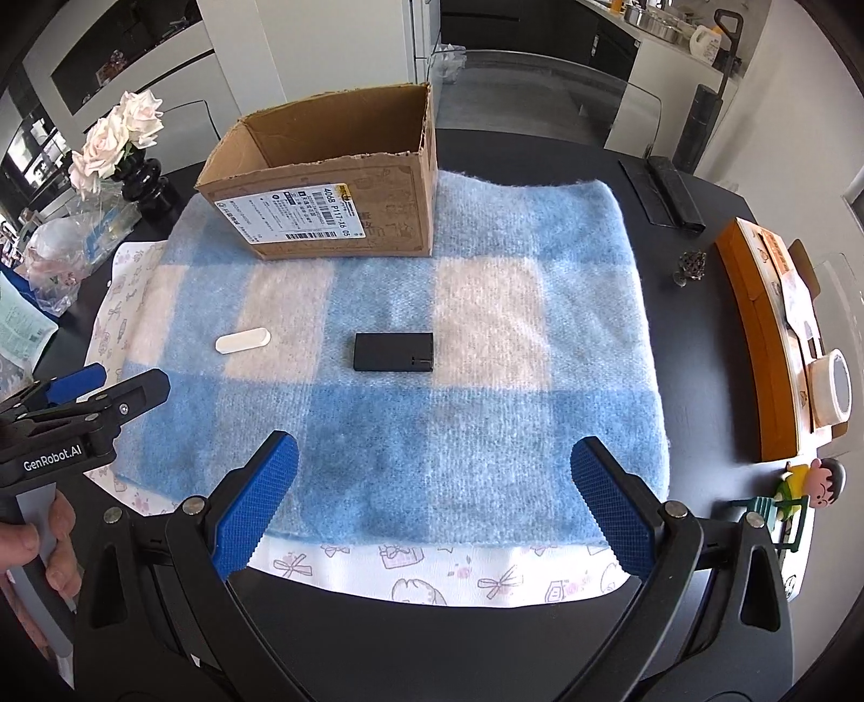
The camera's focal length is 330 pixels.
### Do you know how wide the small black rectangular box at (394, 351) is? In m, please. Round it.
About 0.03 meters.

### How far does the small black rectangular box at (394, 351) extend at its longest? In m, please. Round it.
About 0.07 meters.

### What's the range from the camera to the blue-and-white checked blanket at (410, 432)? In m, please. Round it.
About 0.26 meters.

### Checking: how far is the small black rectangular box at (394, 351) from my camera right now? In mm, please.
About 275 millimeters.

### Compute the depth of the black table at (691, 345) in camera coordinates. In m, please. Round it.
About 0.29 meters.

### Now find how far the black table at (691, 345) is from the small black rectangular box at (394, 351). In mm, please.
About 326 millimeters.

